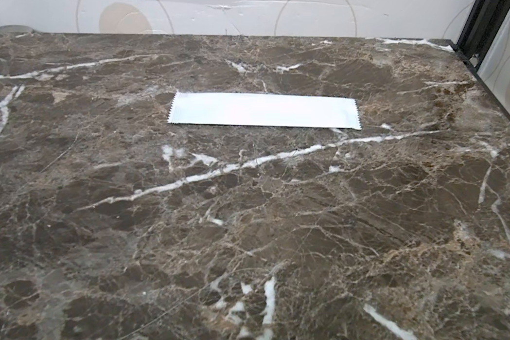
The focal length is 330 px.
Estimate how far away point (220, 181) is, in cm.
23.2
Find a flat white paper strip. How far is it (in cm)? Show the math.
Location: (265, 109)
Endpoints: (170, 107), (358, 113)
Apparent size = √((358 − 170)² + (113 − 107)²) = 188 px
Physical size ≈ 16.0 cm
Distance = focal length × physical size / apparent size = 330 × 16.0 / 188 = 28.1 cm
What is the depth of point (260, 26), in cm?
39.4
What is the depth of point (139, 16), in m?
0.374
